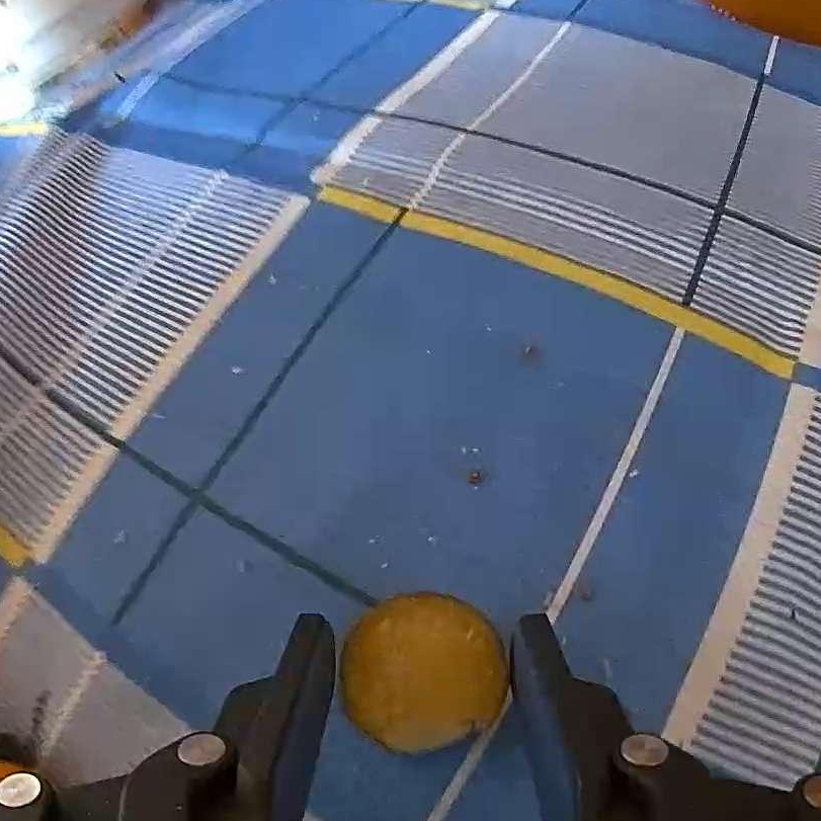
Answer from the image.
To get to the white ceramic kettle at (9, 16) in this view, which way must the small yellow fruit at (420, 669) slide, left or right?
left
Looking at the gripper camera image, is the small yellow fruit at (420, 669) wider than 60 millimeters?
no
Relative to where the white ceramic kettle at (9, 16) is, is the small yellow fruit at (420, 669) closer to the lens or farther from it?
closer
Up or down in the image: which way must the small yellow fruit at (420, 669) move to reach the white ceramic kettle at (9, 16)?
up
